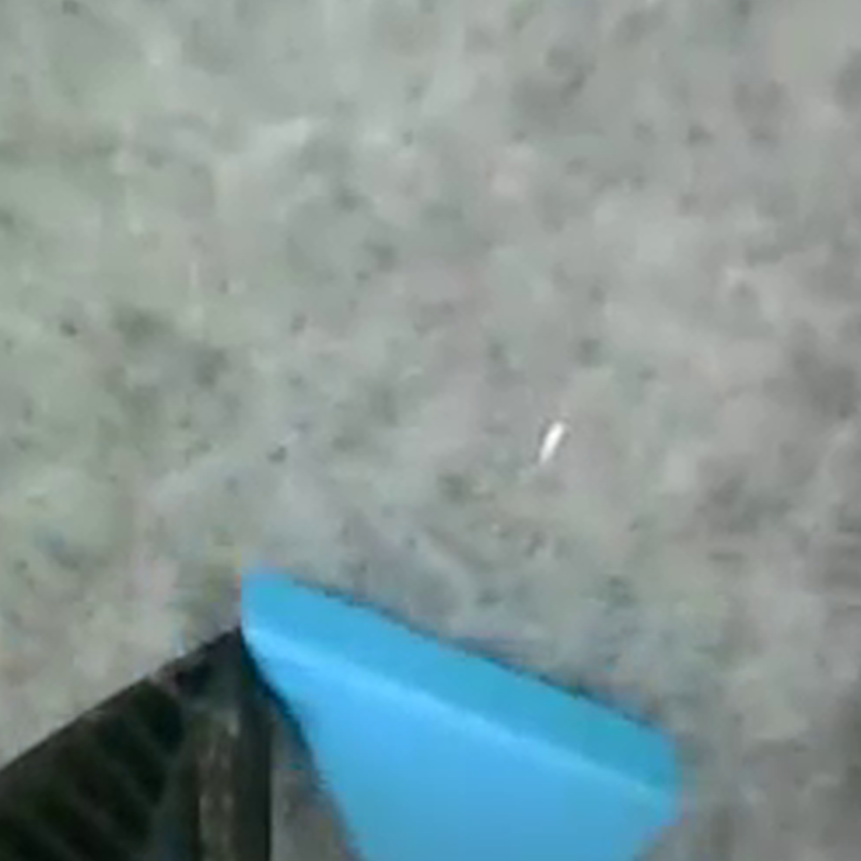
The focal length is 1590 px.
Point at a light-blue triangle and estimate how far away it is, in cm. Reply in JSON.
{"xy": [460, 789], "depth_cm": 11.4}
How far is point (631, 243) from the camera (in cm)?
10.1
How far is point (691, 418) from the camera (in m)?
0.11
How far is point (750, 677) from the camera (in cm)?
11.6
